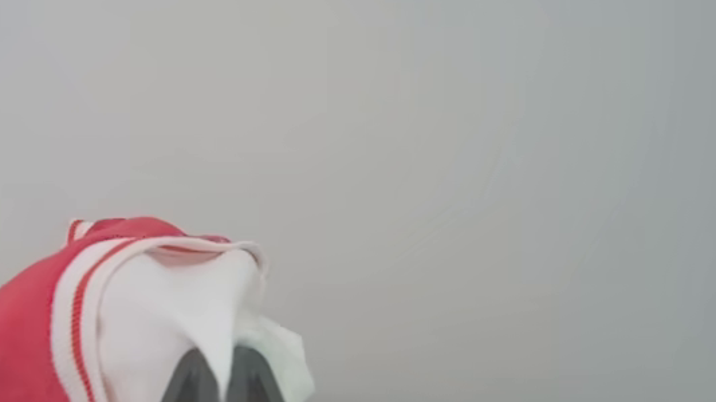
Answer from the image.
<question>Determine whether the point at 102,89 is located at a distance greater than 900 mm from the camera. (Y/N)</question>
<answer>N</answer>
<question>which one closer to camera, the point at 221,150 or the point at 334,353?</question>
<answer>point at 221,150</answer>
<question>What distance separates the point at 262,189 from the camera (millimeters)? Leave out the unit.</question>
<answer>479</answer>
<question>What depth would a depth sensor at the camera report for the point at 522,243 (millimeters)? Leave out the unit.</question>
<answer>476</answer>
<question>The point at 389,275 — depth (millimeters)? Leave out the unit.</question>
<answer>504</answer>
